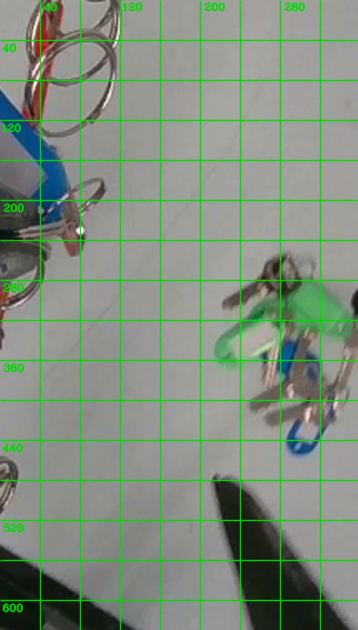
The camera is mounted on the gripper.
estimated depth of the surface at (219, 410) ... 0.51 meters
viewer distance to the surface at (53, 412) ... 0.47 meters
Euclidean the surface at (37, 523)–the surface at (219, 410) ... 0.14 meters
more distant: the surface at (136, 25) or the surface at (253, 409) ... the surface at (253, 409)
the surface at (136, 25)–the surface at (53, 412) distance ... 0.24 meters
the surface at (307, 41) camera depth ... 0.45 meters
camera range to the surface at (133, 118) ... 0.43 meters
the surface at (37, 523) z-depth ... 0.49 meters
